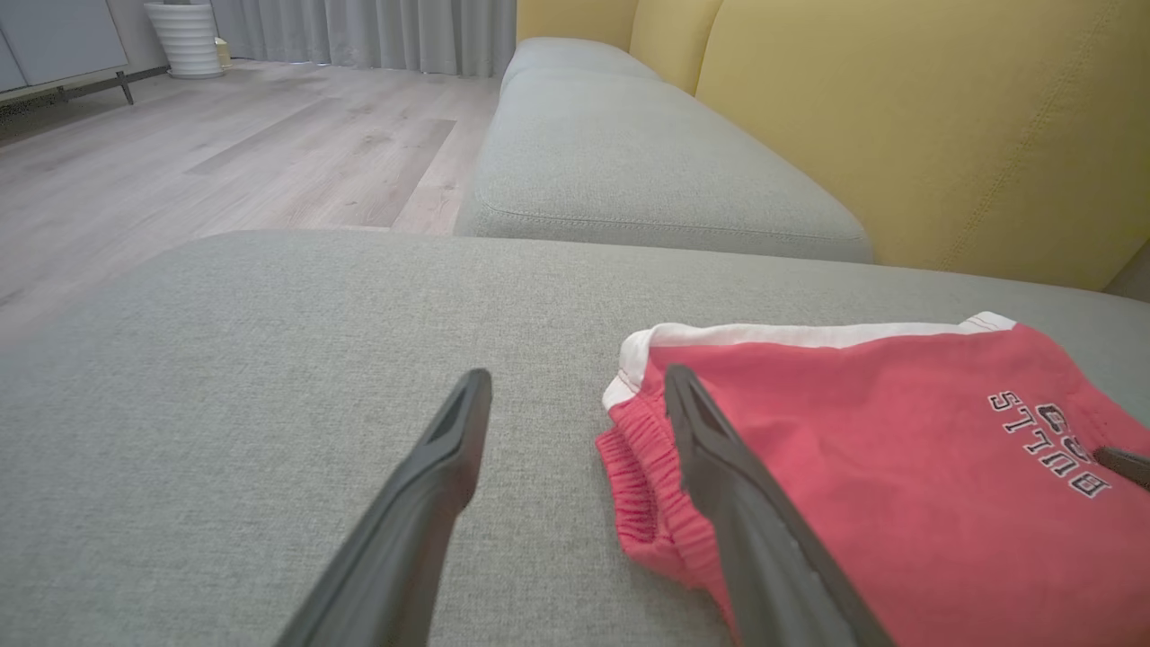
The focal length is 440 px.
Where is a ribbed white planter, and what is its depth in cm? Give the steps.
Pixel: (185, 30)
Endpoints: (162, 43), (214, 34)
Size in the image = sqrt((214 - 162)^2 + (43 - 34)^2) = 53 px
True size: about 27.9 cm
Depth = focal length * true size / size in the image = 440 * 27.9 / 53 = 231.6 cm
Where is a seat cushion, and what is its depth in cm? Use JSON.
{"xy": [616, 164], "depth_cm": 59.2}
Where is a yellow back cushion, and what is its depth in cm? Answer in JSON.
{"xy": [956, 109], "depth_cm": 51.5}
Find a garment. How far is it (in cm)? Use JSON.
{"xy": [924, 428], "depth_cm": 20.6}
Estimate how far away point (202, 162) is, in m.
1.414
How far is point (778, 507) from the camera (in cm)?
6.9
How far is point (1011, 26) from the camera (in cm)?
45.7
